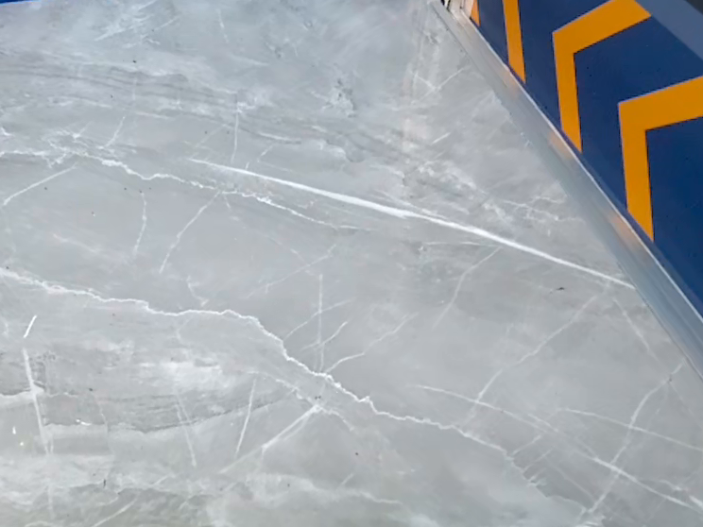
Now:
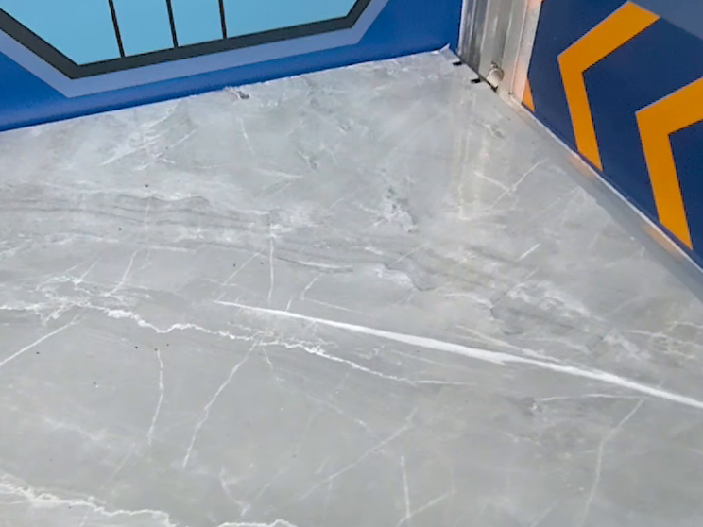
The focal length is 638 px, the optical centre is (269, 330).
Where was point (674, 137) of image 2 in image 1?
[577, 56]
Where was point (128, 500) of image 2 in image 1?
[118, 292]
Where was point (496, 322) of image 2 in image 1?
[405, 188]
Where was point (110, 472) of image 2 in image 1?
[104, 274]
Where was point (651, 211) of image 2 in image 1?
[555, 116]
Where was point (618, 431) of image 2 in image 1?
[477, 267]
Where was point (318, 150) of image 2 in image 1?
[283, 42]
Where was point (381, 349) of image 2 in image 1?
[315, 202]
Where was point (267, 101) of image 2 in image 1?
out of view
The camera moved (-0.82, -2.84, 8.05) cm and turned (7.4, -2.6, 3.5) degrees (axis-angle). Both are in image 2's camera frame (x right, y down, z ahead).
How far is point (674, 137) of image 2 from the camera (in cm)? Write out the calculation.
Match in image 1: (577, 56)
Lens distortion: small, but non-square pixels can throw off triangulation
Depth ≈ 34.5 cm
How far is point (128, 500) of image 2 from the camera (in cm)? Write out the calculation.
Match in image 1: (118, 292)
Lens distortion: small, but non-square pixels can throw off triangulation
Depth ≈ 21.6 cm
